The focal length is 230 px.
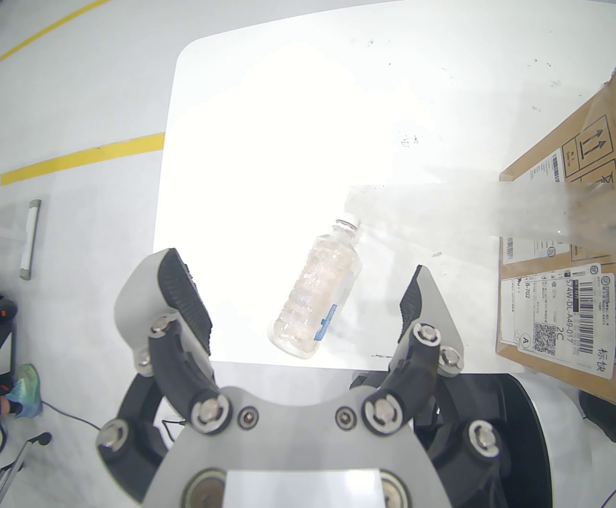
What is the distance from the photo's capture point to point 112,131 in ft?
4.105

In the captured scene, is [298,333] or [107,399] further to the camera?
[107,399]

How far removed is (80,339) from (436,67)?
169.2cm

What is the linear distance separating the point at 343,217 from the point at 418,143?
6.15 inches

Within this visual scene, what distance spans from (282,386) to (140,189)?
117.5cm

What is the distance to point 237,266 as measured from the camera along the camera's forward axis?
1.136 ft

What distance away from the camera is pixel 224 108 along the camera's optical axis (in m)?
0.388

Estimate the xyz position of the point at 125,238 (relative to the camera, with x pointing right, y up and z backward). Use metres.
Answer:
(-0.882, 0.089, -1.136)

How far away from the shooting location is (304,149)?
0.351m

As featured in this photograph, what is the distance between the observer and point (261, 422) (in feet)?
0.189

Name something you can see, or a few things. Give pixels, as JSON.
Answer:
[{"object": "clear plastic bottle", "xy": [316, 309]}]

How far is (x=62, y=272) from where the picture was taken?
117.9 centimetres

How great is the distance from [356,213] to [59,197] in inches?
70.20

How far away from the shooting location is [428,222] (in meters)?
0.306

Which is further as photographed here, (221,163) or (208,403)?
(221,163)

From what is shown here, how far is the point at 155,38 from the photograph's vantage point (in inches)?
51.31

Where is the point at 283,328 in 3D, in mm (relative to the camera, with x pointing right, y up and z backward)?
(-18, -82, -262)

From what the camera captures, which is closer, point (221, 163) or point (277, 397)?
point (221, 163)
